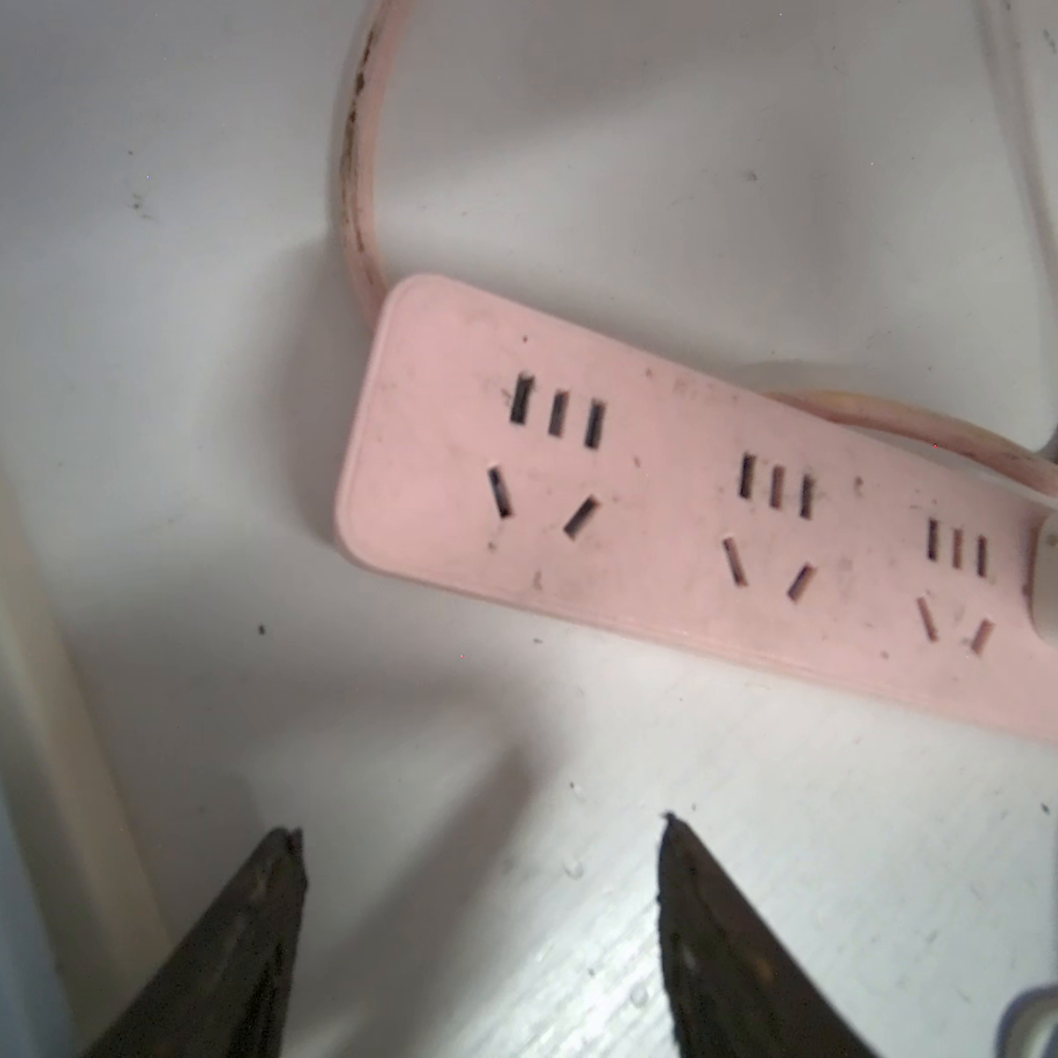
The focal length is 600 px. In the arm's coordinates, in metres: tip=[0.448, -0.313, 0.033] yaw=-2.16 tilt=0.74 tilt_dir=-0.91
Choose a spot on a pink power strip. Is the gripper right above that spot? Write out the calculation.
Pink power strip: pixel (569, 479)
Spot straight below the gripper: (445, 828)
Gap right in the image ≈ 0.012 m
Gap up in the image ≈ 0.054 m
Image right, in the arm's axes = (cos(yaw), sin(yaw)) = (cos(-2.16), sin(-2.16)) = (-0.556, -0.831)
Image up, in the arm's axes = (-sin(yaw), cos(yaw)) = (0.831, -0.556)
Move = gap right · image right + gap up · image up = 0.012 · (-0.556, -0.831) + 0.054 · (0.831, -0.556) = (0.038, -0.040) m
New position = tip + move = (0.448, -0.313) + (0.038, -0.040) = (0.486, -0.353) m
Distance to move = √(0.038² + (-0.040)²) = 0.055 m
Lined up (within 0.02 m)? 0.055 ≥ 0.02, so no
